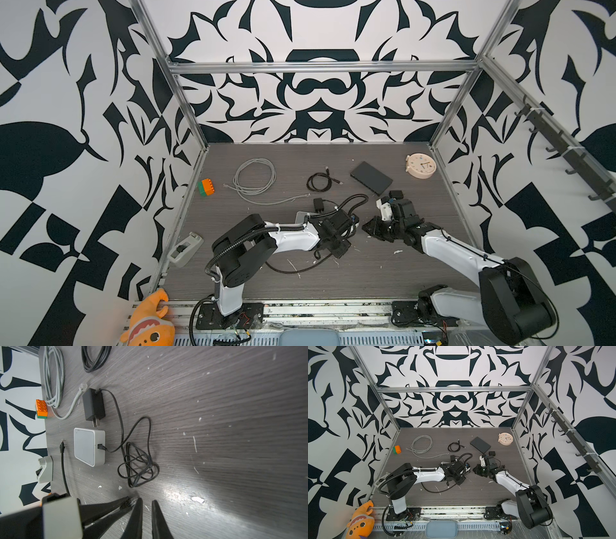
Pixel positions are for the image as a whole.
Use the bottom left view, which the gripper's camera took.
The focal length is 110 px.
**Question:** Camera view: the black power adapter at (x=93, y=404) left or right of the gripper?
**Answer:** Left

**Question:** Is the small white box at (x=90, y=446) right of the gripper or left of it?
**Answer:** Left

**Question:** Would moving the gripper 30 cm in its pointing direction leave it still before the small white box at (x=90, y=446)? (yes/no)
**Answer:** No

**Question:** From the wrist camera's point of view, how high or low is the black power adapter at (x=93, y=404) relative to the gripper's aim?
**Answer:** Up 5.7 cm

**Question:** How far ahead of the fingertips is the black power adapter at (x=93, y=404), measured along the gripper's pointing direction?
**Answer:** Roughly 15.1 cm

